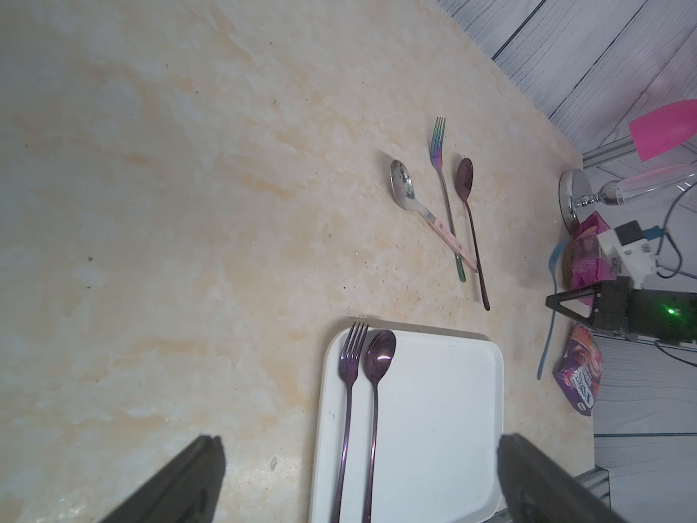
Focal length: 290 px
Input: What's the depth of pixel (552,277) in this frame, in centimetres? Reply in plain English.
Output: From the look of it, pixel (552,277) is 60.1 cm from the camera.
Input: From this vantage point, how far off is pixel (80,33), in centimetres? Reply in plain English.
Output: The camera is separated from pixel (80,33) by 20.5 cm.
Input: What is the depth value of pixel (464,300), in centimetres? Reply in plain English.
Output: The distance between the lens and pixel (464,300) is 42.0 cm.
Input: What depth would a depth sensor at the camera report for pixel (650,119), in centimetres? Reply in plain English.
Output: The z-distance from the camera to pixel (650,119) is 60.4 cm.
